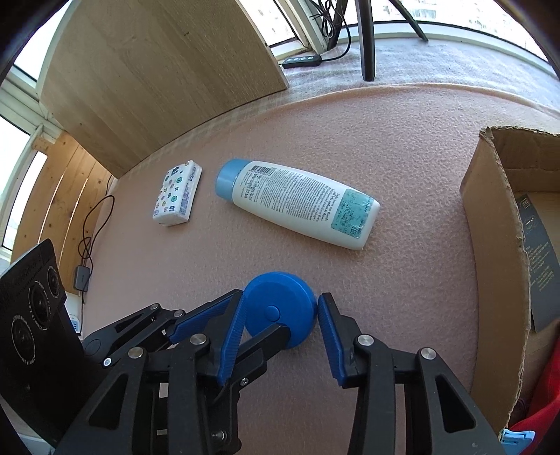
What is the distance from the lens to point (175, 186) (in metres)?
0.226

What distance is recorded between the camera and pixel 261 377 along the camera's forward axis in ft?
0.466

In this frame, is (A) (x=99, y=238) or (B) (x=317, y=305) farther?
(A) (x=99, y=238)

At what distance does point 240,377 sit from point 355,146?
188 mm

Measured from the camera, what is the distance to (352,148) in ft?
0.551

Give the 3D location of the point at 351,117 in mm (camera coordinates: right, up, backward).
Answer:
(70, 124, -180)

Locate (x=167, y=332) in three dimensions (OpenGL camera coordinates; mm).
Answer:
(-73, -58, -116)

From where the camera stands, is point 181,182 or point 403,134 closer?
point 403,134

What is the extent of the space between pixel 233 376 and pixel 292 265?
93mm

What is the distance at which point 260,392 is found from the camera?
0.452ft

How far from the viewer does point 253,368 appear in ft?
0.296

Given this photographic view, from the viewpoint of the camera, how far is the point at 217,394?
6.9cm

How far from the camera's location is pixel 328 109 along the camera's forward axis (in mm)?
196

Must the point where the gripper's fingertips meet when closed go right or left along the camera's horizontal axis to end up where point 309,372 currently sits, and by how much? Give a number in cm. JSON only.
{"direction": "right", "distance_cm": 1.8}

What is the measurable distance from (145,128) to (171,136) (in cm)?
6.6

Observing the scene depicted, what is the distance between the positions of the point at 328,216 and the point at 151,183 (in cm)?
34.6

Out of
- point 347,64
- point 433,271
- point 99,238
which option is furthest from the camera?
point 99,238

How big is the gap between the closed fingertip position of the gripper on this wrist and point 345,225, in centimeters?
6.1

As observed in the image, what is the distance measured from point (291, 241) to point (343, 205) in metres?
0.053

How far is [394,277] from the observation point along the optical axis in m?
0.125

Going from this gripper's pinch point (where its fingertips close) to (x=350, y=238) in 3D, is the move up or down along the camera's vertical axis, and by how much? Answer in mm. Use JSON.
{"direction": "up", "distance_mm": 39}

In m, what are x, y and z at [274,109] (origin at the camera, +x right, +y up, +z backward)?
(-0.009, 0.164, -0.229)

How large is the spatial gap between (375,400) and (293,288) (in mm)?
79

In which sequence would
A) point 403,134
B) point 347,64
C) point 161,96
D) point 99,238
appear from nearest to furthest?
point 403,134 → point 347,64 → point 161,96 → point 99,238

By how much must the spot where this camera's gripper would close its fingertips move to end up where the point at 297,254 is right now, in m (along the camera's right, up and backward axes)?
(0.011, 0.028, -0.033)

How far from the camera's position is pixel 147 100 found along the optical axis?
26.6 centimetres

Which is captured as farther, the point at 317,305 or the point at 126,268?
the point at 126,268
